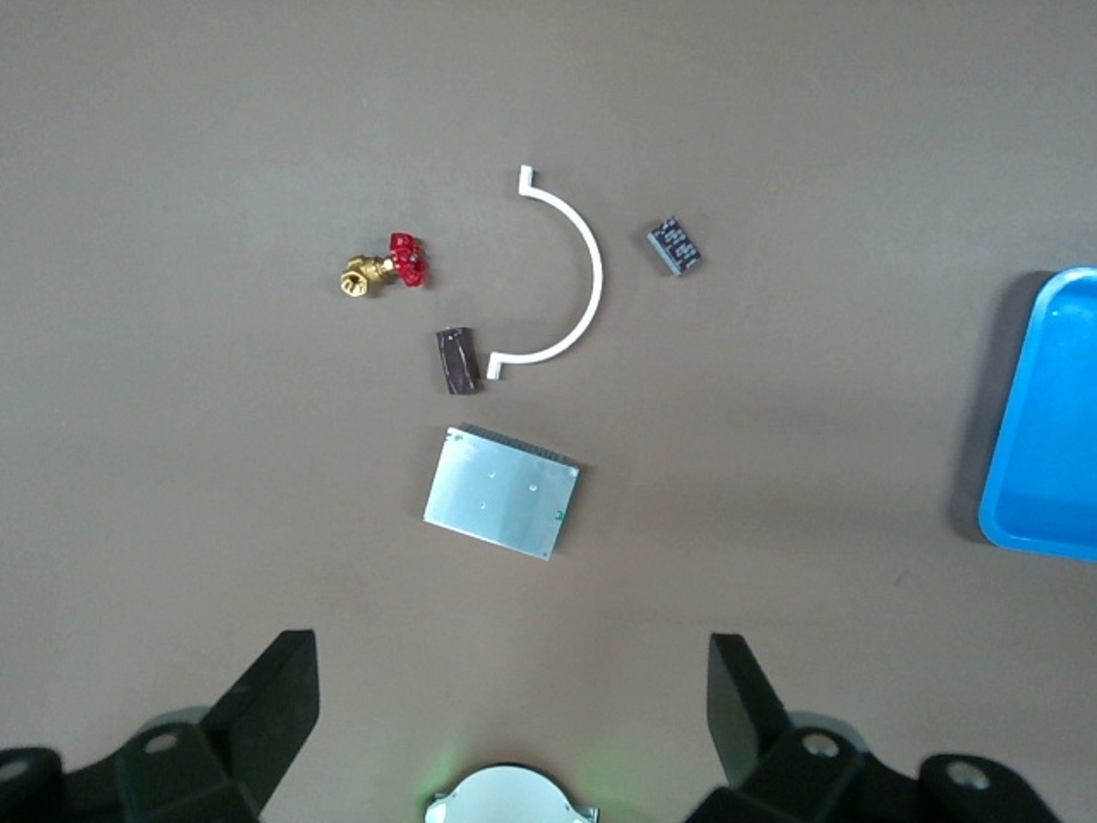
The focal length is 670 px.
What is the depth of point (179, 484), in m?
0.701
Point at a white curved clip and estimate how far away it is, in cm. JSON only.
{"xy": [527, 189], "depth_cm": 60.5}
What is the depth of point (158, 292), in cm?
66.3
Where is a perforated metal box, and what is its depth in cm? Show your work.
Location: (501, 489)
Opposite edges: (438, 470), (565, 511)
Apparent size = sqrt((565 - 438)^2 + (511 - 470)^2) = 133 px
True size ≈ 12.9 cm
Distance = focal length * true size / apparent size = 670 * 12.9 / 133 = 65.0 cm
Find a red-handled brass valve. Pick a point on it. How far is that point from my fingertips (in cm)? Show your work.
Where the fingertips would meet: pixel (512, 670), depth ≈ 16.4 cm
Red-handled brass valve: pixel (405, 261), depth ≈ 60.0 cm
Forward = object depth - fingertip depth = 60.0 - 16.4 = 43.6 cm
Right of the fingertips ≈ -12.4 cm
Down from the fingertips ≈ -20.4 cm
Straight-line distance = sqrt(forward^2 + right^2 + down^2) = sqrt(43.6^2 + (-12.4)^2 + (-20.4)^2) = 49.7 cm
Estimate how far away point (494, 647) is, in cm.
71.2
